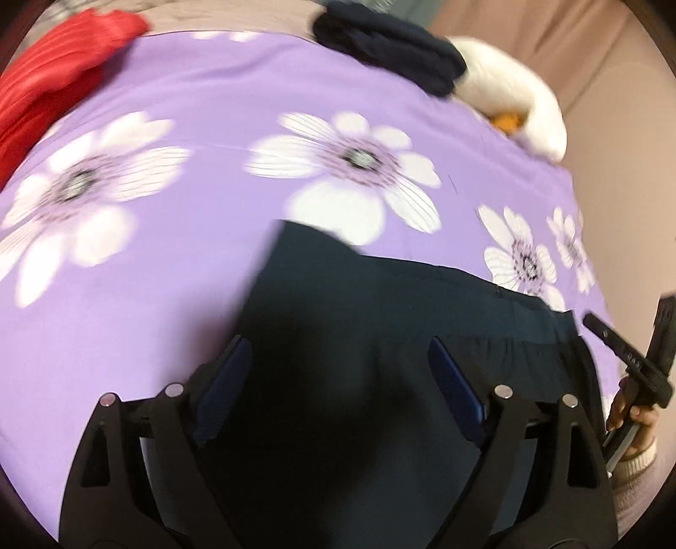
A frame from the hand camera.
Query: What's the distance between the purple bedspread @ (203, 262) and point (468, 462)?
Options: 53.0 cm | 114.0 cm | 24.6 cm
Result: 24.6 cm
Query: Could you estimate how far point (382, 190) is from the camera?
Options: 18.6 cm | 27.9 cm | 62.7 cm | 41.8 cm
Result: 27.9 cm
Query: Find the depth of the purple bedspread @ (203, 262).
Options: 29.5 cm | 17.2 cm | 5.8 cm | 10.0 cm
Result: 17.2 cm
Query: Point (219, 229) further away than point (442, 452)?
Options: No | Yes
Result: Yes
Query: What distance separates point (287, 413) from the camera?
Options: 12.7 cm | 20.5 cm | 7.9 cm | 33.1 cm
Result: 12.7 cm
